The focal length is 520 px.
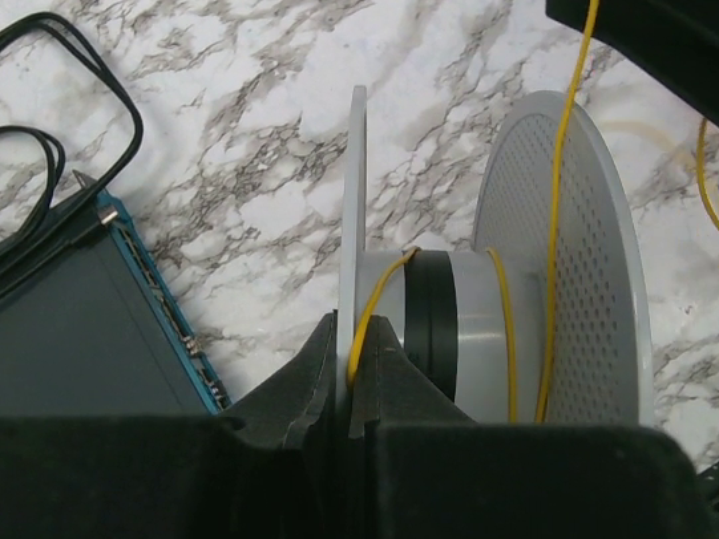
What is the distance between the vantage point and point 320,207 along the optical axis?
443 mm

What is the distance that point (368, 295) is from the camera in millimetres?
159

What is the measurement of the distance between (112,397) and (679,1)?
0.415 meters

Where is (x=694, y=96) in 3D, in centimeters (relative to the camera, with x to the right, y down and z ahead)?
(10.3, -5.3, 15.4)

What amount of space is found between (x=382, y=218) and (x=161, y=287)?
0.630 ft

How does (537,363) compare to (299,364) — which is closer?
(299,364)

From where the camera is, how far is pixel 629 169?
422 millimetres

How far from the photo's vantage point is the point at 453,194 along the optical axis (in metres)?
0.433

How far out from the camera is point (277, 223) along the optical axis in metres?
0.445

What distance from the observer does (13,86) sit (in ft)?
1.588

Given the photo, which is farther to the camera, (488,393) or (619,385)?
(488,393)

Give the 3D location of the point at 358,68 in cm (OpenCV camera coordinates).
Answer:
(-0.1, -17.7, 45.4)

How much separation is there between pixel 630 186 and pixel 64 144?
49.4 cm

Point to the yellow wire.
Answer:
[554, 211]

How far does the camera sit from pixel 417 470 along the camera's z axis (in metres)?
0.033

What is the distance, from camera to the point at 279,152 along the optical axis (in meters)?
0.452

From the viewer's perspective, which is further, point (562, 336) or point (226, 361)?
point (226, 361)

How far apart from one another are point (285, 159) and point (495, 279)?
0.312 m
